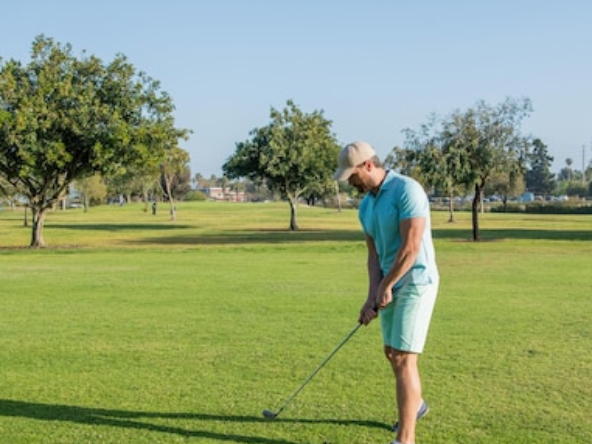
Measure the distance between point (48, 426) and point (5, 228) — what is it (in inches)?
2417

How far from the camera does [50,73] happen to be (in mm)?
41676

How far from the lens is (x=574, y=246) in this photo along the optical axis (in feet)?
125

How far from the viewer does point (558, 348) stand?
10562 mm

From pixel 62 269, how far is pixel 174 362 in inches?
674

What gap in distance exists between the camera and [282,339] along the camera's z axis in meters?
11.5

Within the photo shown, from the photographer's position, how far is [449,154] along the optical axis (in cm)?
4132

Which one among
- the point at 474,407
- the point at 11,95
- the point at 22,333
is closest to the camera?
the point at 474,407

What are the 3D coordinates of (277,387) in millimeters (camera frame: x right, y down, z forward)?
(-219, 1968, 8617)

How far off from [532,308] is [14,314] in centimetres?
1046

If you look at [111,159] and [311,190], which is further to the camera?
[311,190]

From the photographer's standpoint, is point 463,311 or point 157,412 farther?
point 463,311

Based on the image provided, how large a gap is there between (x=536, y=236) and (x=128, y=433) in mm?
44061

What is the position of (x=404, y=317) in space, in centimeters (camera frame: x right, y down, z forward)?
(95, 84, 632)

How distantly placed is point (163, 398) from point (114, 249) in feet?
105

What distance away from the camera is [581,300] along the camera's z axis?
51.9ft

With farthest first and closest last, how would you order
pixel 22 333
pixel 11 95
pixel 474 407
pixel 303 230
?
pixel 303 230 → pixel 11 95 → pixel 22 333 → pixel 474 407

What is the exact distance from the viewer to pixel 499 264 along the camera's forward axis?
86.2 ft

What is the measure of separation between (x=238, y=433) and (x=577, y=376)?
14.8 ft

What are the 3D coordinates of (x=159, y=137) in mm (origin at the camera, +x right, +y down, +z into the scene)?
(-7790, -4831, 42087)

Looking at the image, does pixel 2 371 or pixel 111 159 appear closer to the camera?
pixel 2 371

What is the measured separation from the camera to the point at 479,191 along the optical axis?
43.7 metres

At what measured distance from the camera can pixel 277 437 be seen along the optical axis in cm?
685
